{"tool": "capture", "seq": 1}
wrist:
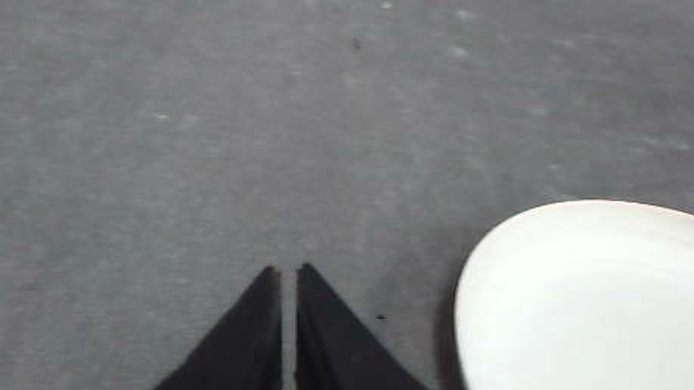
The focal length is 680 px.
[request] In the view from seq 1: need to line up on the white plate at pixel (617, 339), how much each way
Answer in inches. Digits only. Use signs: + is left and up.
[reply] [-5.3, -4.4]
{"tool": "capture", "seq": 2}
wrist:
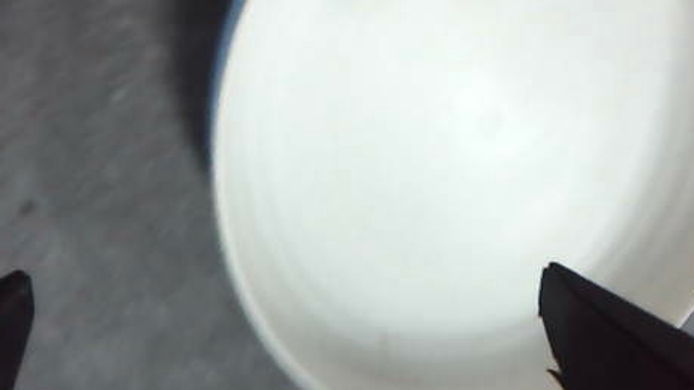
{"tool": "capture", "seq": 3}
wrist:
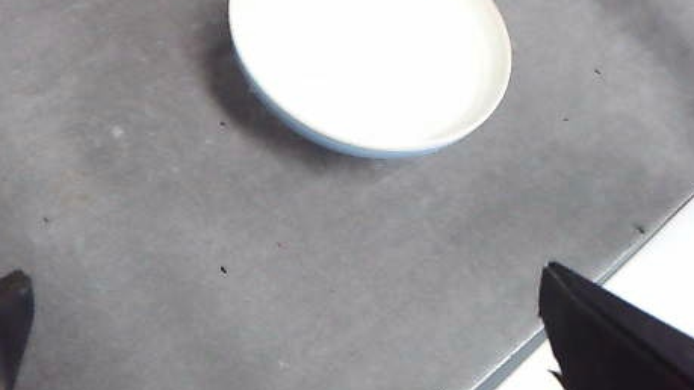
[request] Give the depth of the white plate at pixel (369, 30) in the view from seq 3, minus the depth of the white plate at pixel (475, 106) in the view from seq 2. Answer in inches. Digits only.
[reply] 12.7
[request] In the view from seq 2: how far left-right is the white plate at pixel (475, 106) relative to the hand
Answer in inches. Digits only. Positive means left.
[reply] -2.4
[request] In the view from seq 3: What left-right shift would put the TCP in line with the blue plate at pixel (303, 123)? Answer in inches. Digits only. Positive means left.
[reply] -0.3
